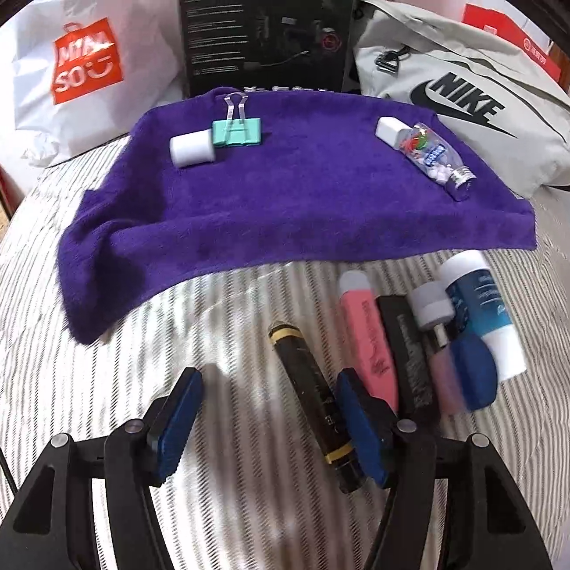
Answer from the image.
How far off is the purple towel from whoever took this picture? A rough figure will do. The camera is separated from the purple towel by 13 centimetres.
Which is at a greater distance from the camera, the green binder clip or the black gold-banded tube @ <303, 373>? Ranking the green binder clip and the black gold-banded tube @ <303, 373> by depth, the farther comes out as the green binder clip.
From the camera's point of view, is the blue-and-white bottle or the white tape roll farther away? Depth comparison of the white tape roll and the blue-and-white bottle: the farther is the white tape roll.
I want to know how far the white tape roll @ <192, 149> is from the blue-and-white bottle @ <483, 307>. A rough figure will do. In the real scene, the white tape roll and the blue-and-white bottle are separated by 22 centimetres, point to point.
